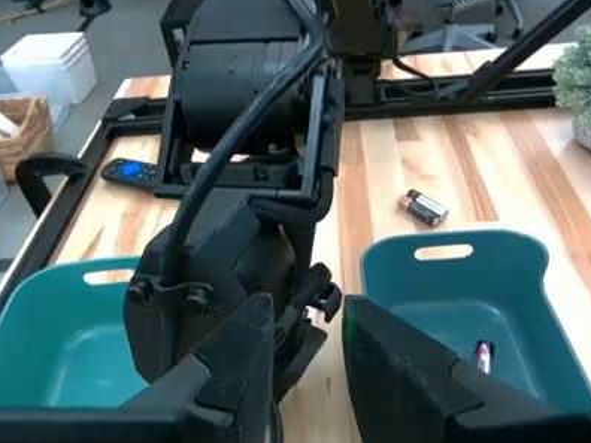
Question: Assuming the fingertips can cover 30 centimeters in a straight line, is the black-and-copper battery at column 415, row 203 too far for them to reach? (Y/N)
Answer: Y

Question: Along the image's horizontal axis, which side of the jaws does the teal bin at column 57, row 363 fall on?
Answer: left

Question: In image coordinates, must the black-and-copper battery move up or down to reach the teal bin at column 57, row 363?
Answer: down

